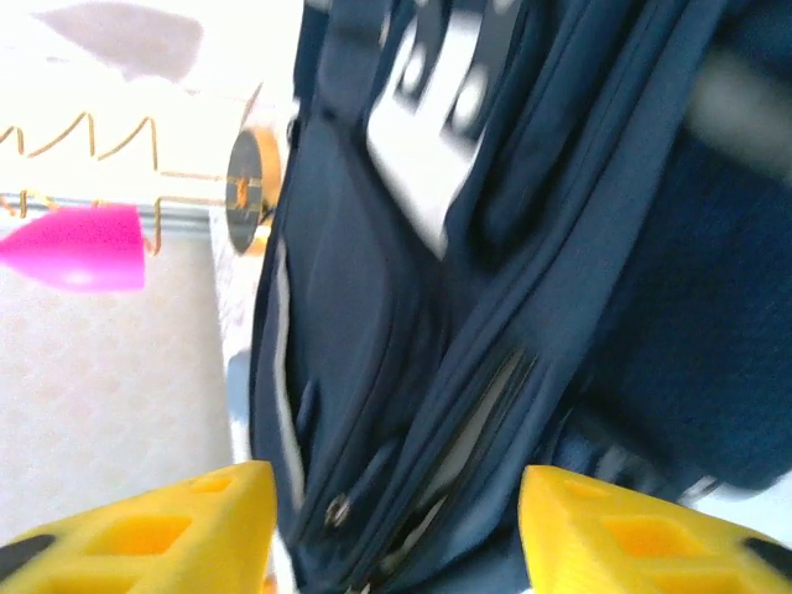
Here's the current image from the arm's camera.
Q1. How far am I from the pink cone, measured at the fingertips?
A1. About 44.4 cm

